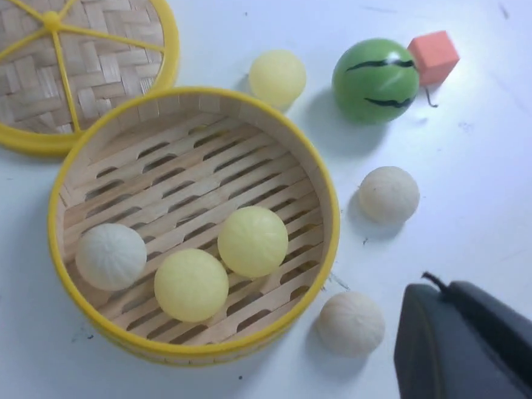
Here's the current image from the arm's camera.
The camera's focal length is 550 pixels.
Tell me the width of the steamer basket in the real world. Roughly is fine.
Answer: 0.22m
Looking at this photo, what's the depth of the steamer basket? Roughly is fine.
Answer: 0.40m
